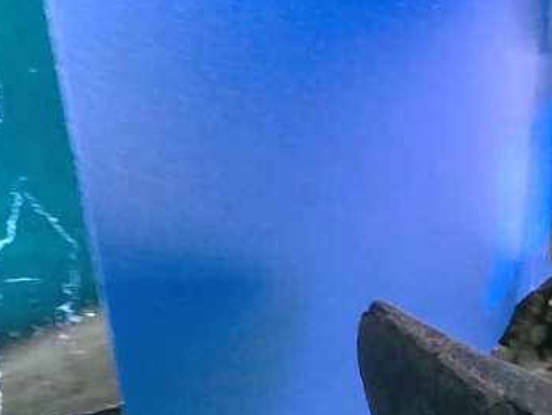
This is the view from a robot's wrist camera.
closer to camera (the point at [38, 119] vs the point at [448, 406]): the point at [448, 406]
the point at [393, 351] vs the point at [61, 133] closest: the point at [393, 351]
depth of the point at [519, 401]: 92 mm
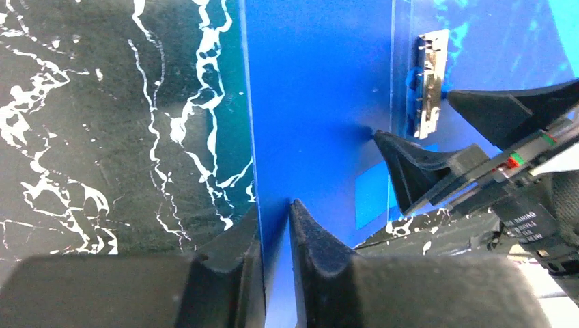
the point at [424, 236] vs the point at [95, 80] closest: the point at [95, 80]
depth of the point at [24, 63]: 184 mm
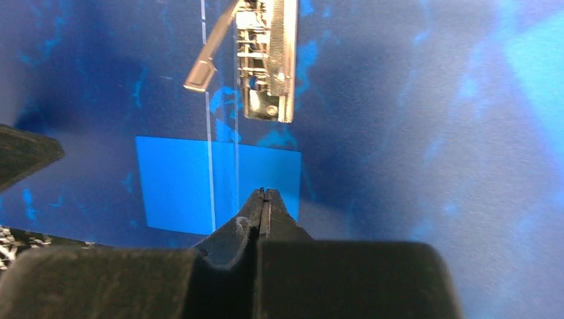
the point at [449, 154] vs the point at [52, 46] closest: the point at [449, 154]
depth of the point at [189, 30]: 178 mm
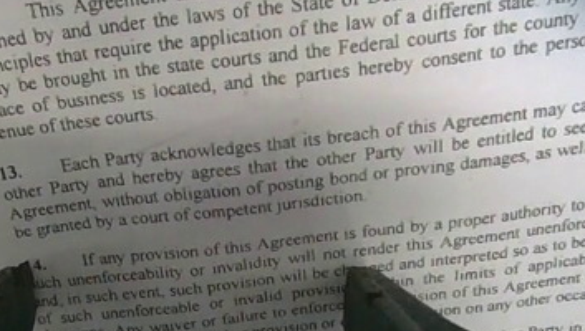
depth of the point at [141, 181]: 141 mm
